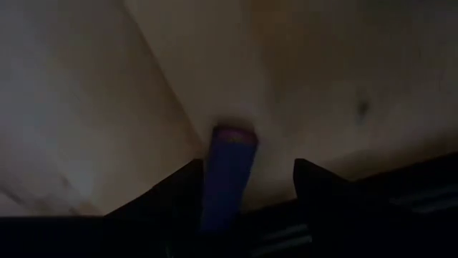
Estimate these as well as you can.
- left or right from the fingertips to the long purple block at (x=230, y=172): left
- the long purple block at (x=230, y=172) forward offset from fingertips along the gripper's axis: 27 mm
